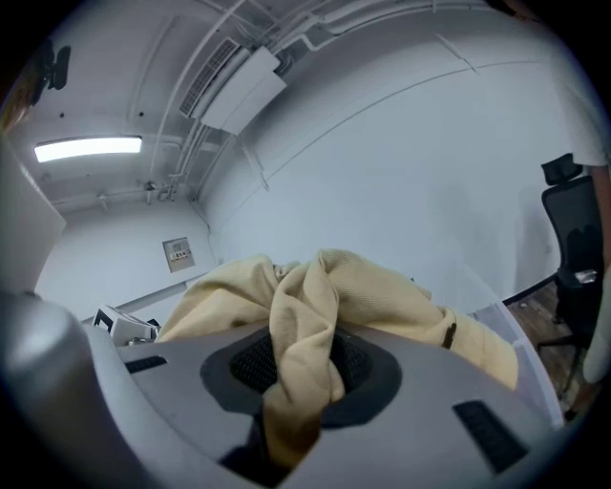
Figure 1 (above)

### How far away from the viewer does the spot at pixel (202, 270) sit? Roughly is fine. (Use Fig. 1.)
2.3 metres

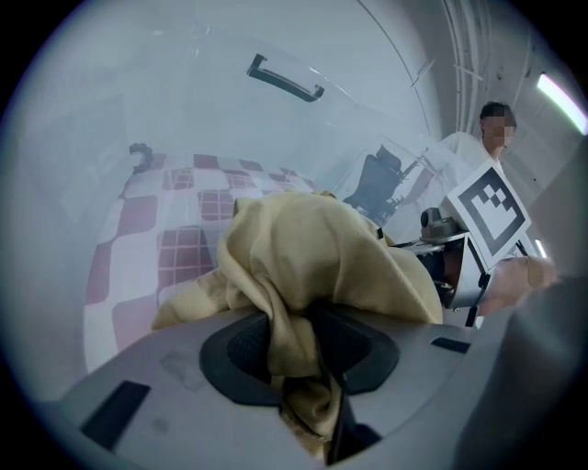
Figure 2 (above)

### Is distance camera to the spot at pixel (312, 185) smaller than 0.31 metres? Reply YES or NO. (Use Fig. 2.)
NO

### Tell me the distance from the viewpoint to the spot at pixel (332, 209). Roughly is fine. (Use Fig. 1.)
1.3 metres

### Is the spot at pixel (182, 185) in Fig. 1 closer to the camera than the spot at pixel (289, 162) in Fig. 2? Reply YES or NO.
NO

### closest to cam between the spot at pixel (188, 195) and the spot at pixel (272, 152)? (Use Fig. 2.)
The spot at pixel (188, 195)

